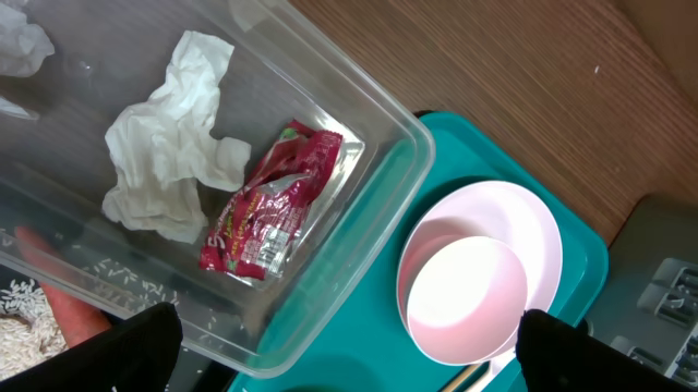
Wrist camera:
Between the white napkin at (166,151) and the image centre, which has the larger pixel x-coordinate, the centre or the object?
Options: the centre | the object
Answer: the centre
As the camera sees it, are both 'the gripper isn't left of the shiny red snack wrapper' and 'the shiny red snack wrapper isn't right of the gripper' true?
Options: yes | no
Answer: yes
